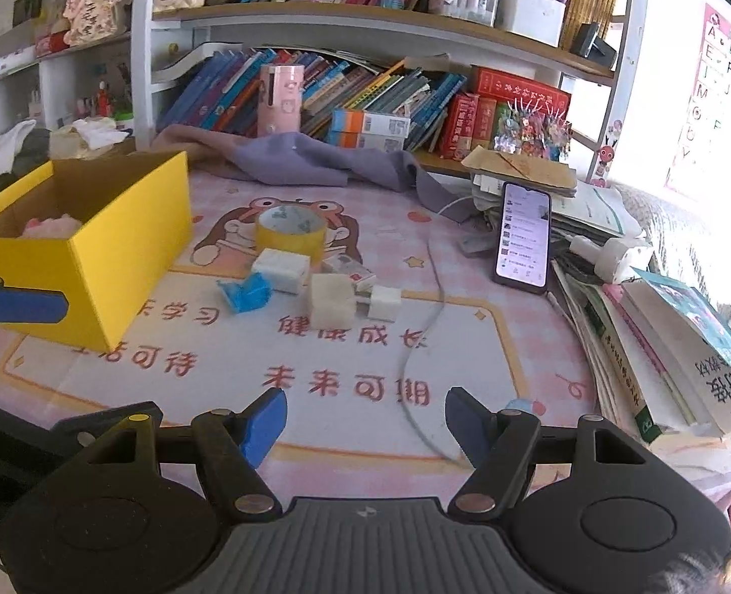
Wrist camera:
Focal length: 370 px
From the camera's viewpoint, the closer of the spot at pixel 153,476 and the spot at pixel 156,25 is the spot at pixel 153,476.
Looking through the camera, the spot at pixel 254,164 is about 56.0 cm away.
Between the spot at pixel 561,12 and the spot at pixel 443,388, the more distant from the lens is the spot at pixel 561,12.
The spot at pixel 67,135 lies at roughly 46.1 cm from the camera.
Straight-line distance, the spot at pixel 67,135 to the spot at pixel 294,339: 58.7 cm.
From the look of it, the spot at pixel 294,339 is 32.1 cm from the camera.
